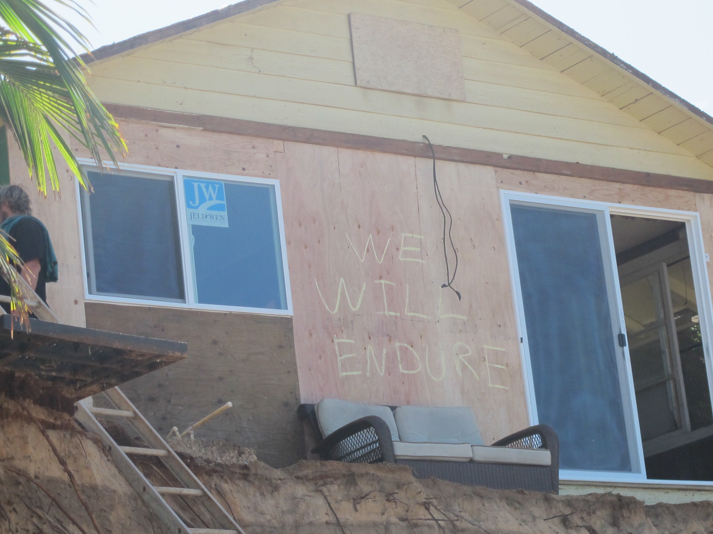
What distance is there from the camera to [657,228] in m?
23.0

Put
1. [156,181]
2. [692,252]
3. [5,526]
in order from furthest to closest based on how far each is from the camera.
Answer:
[692,252]
[156,181]
[5,526]

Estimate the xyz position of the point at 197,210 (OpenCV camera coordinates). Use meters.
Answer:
(-1.06, -0.38, 16.79)

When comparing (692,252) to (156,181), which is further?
(692,252)

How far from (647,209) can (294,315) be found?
4596mm

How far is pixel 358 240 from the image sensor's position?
17928 mm

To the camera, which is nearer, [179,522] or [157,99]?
[179,522]

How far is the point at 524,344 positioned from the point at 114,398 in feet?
18.4

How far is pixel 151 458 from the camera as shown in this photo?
13549 mm

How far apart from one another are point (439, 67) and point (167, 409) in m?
4.98

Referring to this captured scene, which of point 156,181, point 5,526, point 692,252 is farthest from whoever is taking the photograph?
point 692,252

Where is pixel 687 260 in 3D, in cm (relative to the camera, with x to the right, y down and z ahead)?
(300, -6, 2276)

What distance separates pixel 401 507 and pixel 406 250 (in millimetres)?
3617

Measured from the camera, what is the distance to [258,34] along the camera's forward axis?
18.1m

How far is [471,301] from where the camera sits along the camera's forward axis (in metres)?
18.5

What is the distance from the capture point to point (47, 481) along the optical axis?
1236 centimetres

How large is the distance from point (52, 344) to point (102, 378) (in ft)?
3.21

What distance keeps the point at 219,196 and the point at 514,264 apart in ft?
9.64

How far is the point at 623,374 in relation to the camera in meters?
19.4

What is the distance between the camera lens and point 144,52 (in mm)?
17057

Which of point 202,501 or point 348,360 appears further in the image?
point 348,360

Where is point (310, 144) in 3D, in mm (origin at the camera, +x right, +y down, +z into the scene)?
(-331, -878, 17989)

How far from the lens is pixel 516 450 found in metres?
16.2
